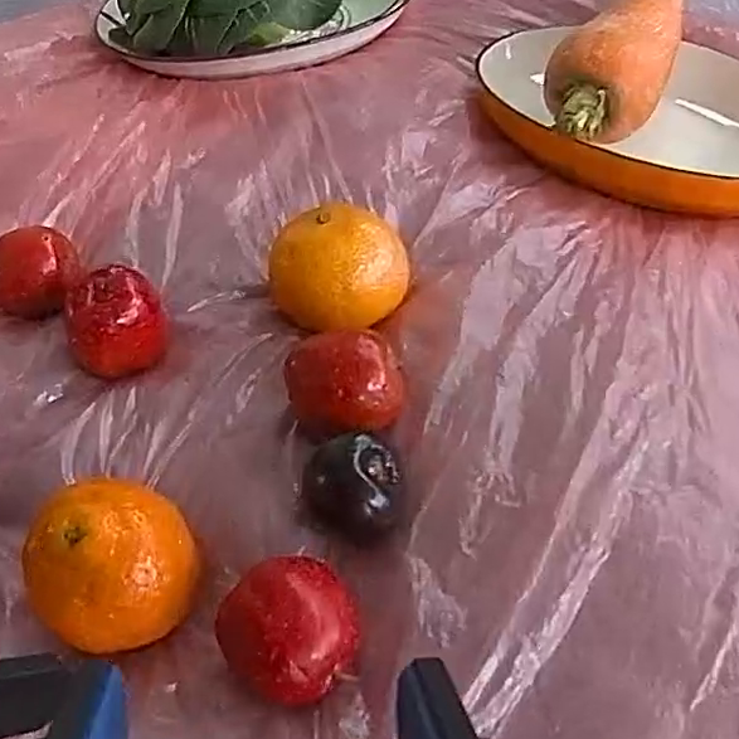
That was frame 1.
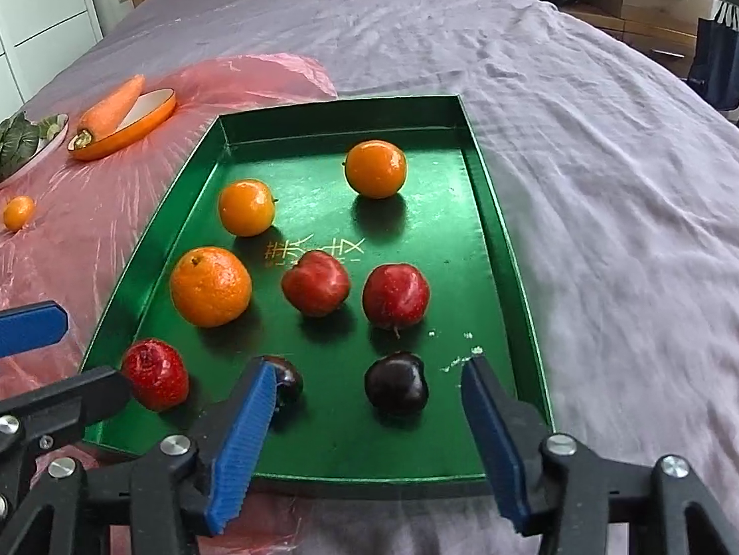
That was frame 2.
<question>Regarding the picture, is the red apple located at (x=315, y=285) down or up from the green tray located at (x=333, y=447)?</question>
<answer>up</answer>
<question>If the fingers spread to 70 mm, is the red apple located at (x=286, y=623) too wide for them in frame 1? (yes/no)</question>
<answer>no</answer>
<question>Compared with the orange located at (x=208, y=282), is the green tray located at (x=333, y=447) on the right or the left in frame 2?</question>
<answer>right</answer>
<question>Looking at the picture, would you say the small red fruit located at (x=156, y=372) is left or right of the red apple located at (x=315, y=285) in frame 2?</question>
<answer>left</answer>
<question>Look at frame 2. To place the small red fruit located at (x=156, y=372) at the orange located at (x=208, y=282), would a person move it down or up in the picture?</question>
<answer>up</answer>
